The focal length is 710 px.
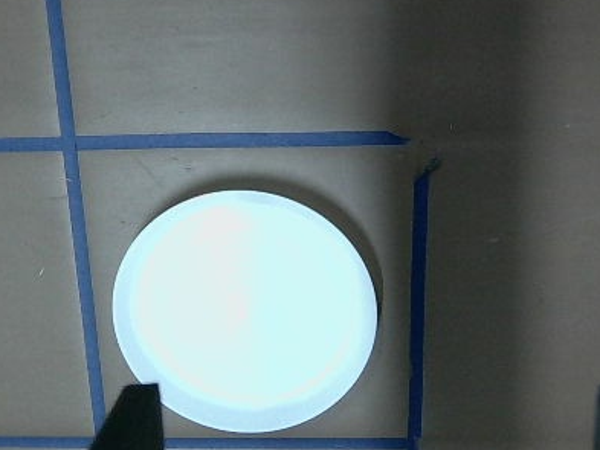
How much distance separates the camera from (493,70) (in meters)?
0.443

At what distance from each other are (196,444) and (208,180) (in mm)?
210

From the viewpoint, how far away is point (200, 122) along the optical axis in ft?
1.526

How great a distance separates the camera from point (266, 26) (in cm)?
44.2

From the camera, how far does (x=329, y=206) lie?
48.0cm

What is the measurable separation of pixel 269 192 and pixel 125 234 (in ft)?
0.348

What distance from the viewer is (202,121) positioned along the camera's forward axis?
465mm

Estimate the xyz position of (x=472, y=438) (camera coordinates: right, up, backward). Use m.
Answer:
(0.128, -0.158, -0.535)

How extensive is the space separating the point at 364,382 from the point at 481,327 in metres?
0.094

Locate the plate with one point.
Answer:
(248, 333)

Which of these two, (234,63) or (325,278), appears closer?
(234,63)

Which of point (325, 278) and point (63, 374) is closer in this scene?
point (325, 278)

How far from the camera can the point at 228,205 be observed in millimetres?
472

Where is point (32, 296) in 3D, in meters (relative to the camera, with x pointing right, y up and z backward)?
(-0.192, -0.051, -0.516)

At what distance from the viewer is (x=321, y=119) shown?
1.508 ft

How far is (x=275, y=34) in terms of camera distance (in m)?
0.443

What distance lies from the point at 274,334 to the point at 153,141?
6.33 inches
